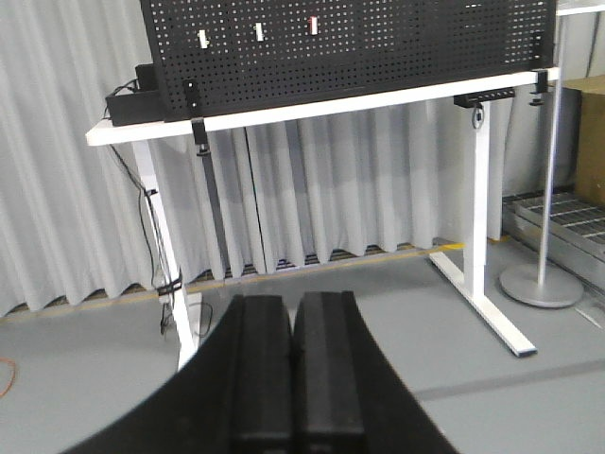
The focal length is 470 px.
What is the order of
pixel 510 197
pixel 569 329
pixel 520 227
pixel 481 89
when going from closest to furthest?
pixel 481 89, pixel 569 329, pixel 520 227, pixel 510 197

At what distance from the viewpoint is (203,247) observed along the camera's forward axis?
79.10 inches

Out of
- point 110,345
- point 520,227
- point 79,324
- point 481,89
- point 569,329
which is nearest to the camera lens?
point 481,89

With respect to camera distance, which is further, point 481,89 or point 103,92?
point 103,92

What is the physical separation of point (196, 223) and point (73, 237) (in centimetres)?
50.2

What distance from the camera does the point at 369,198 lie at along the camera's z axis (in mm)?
2034

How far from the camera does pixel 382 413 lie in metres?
0.074

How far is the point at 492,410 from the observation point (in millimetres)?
1257

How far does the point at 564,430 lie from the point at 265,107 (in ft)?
3.614

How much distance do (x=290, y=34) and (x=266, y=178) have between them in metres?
0.867

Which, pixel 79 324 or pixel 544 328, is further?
pixel 79 324

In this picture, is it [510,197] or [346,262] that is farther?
[510,197]

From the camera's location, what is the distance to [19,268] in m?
1.887

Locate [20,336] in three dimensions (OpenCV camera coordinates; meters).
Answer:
(-1.068, 0.506, 1.838)

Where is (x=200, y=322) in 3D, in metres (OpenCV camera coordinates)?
(-0.350, 0.439, 1.785)

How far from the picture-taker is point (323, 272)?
2040 mm

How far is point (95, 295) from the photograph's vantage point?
2024mm

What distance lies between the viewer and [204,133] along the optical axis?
109.1 cm

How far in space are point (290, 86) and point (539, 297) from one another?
1212 millimetres

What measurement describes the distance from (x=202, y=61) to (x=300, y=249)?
1111mm

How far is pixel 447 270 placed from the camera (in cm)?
190.8

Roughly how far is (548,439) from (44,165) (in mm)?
1864

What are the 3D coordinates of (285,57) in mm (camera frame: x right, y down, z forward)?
(-15, -356, 1103)
